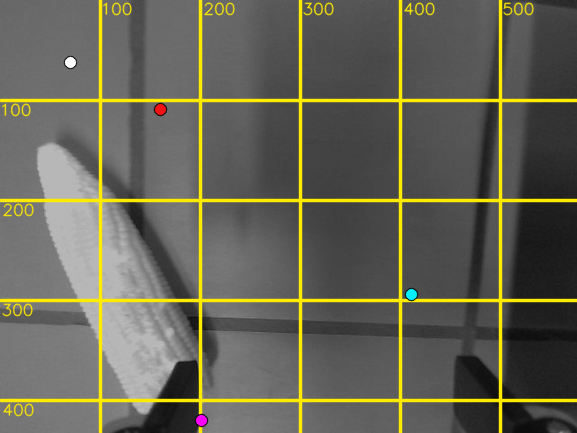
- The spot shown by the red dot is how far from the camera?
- Its depth is about 27.4 centimeters.
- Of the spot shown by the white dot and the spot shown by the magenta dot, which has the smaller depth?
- The spot shown by the white dot is closer.
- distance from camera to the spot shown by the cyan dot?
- Around 30.7 centimeters.
